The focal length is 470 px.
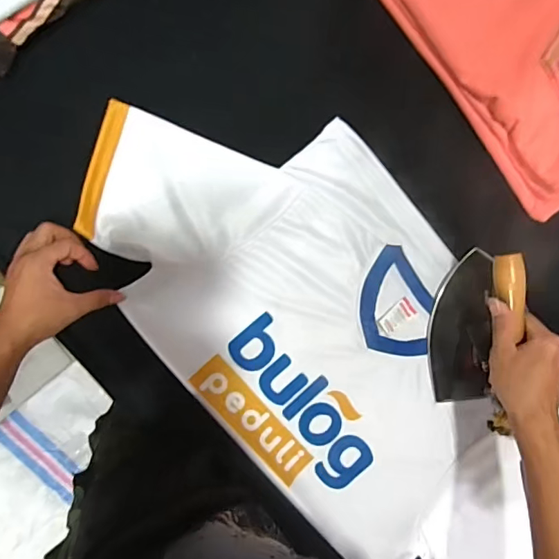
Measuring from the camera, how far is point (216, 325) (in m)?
0.595

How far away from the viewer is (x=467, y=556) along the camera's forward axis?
0.615 metres

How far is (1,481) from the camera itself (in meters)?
1.252

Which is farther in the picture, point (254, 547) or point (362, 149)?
point (362, 149)

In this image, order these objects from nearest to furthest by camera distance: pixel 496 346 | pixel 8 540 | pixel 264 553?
1. pixel 264 553
2. pixel 496 346
3. pixel 8 540

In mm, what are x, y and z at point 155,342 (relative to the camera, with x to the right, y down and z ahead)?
(-151, 78, 579)

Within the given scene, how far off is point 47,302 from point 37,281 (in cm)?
2.4

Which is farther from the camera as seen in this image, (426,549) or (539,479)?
(426,549)

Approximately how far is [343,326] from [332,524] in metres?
0.259

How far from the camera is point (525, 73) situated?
23.82 inches

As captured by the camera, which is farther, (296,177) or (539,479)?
(296,177)

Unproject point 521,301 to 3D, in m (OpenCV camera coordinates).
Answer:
(0.264, 0.025, 0.509)

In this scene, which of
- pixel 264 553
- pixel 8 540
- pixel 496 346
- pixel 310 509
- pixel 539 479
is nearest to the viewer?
pixel 264 553

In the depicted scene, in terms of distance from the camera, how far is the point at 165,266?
577mm

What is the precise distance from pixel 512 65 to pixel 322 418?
0.506 meters

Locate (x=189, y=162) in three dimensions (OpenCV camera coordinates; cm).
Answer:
(-10.9, -14.0, 59.4)

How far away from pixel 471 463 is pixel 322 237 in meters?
0.367

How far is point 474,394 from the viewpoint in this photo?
0.606 m

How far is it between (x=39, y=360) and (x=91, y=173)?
0.968 m

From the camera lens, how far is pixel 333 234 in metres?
0.617

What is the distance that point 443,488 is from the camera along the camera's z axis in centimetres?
61.5

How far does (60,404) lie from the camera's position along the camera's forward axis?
1304mm

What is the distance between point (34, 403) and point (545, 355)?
126.2 centimetres
